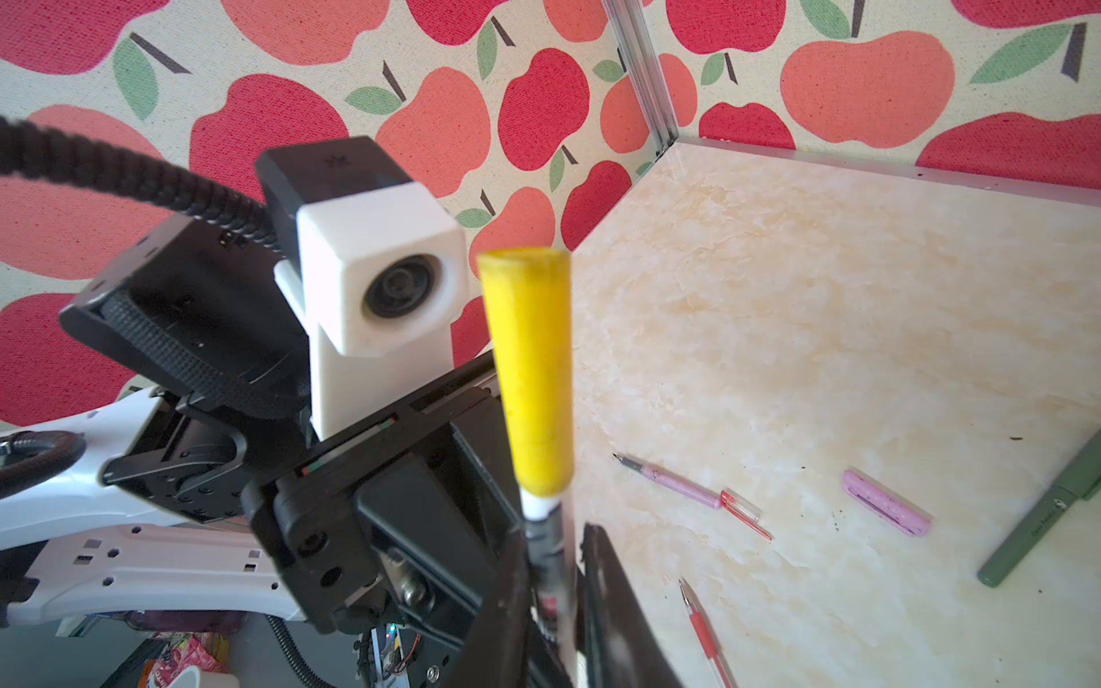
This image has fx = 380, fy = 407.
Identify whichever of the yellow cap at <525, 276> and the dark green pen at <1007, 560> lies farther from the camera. the dark green pen
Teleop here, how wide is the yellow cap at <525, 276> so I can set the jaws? 1.1 cm
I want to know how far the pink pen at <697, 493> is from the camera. 38.2 cm
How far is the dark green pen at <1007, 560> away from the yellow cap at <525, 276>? 40.4 cm
